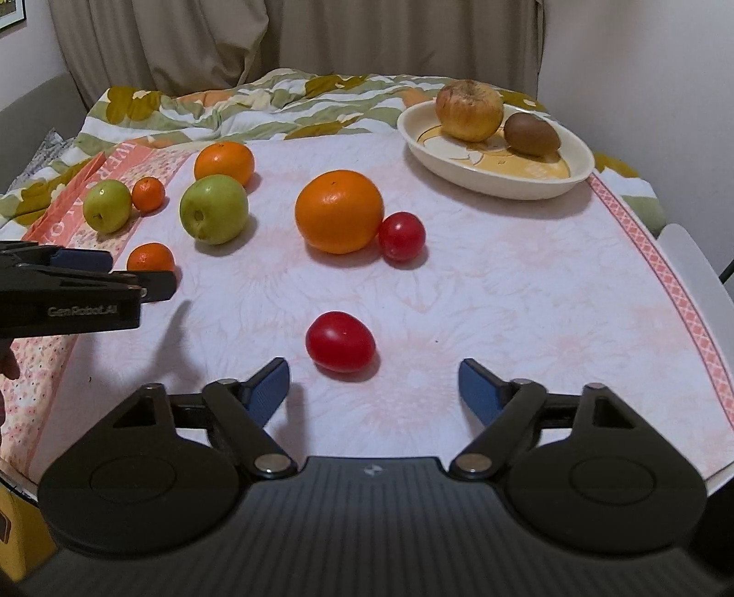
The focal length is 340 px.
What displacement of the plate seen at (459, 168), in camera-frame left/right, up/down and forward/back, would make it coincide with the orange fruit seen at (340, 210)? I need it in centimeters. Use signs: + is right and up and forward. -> -8.7, -4.4, -4.3
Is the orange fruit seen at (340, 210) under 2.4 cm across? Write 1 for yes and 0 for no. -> 0
